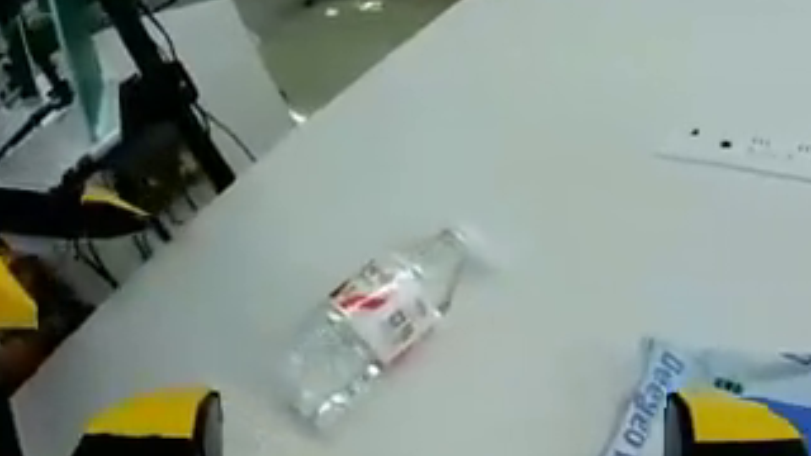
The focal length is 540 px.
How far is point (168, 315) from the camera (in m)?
0.46
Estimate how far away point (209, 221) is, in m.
0.57
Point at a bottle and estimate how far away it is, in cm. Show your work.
Position in the image: (394, 300)
Endpoints: (342, 283), (406, 351)
Size in the image = sqrt((406 - 342)^2 + (351 - 283)^2) = 93 px
True size: about 6.1 cm
Distance from the camera = focal length * true size / size in the image = 540 * 6.1 / 93 = 35.4 cm
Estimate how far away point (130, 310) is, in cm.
48.4
